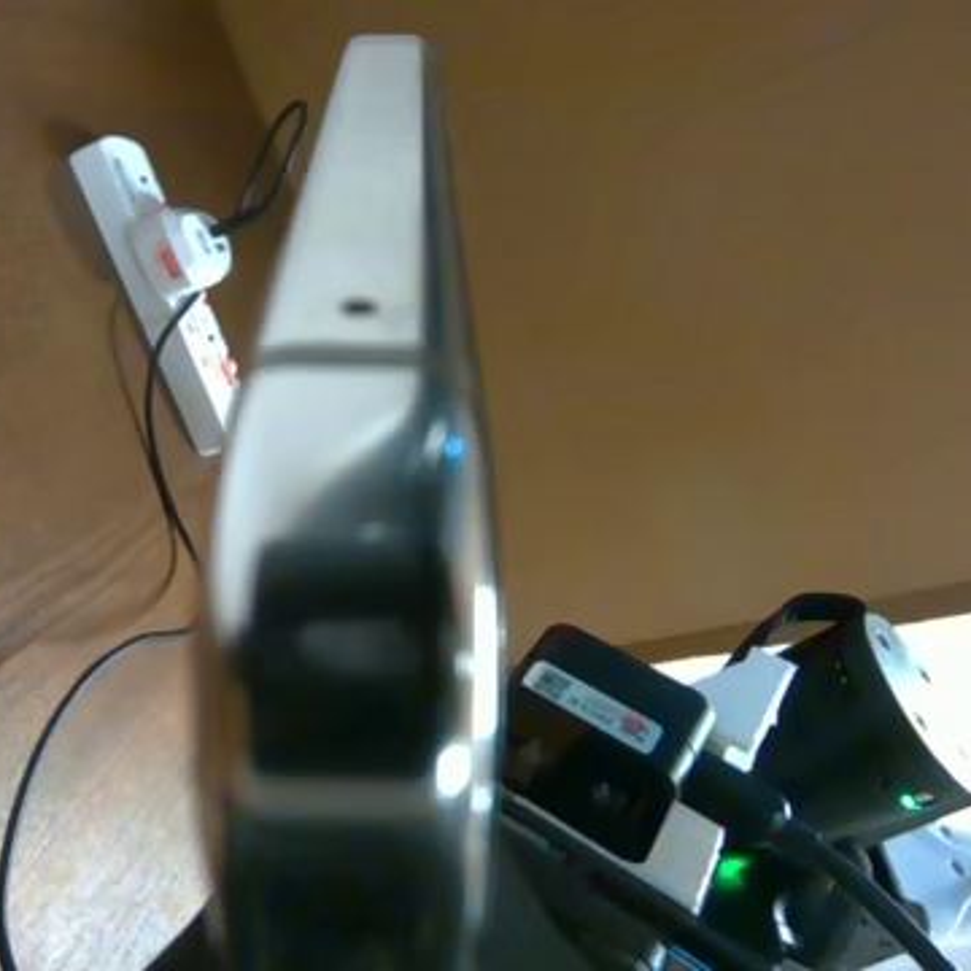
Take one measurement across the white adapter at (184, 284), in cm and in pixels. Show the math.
Physical span: about 6.5 cm
Opposite edges: (133, 306), (227, 267)
Span in pixels = sqrt((227 - 133)^2 + (306 - 267)^2) = 102 px
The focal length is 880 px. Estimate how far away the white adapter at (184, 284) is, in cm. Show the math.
Distance = focal length * physical span / span in pixels = 880 * 6.5 / 102 = 56.1 cm
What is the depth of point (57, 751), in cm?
38.6
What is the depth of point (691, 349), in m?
0.780
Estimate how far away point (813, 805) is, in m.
0.254
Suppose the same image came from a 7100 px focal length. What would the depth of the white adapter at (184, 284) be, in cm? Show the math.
Distance = focal length * physical span / span in pixels = 7100 * 6.5 / 102 = 452.5 cm
